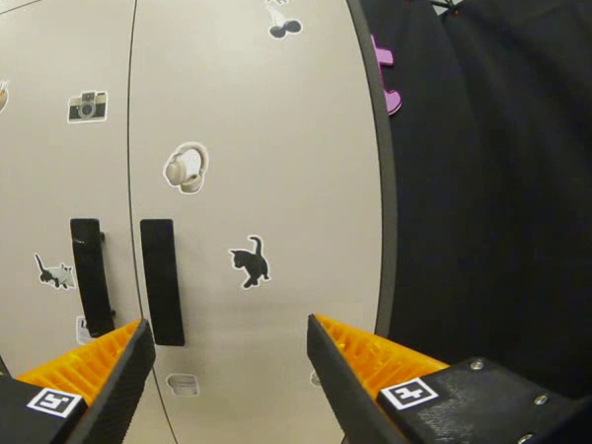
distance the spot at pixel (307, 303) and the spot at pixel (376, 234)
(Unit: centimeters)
11.3
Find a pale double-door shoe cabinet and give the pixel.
(270, 110)
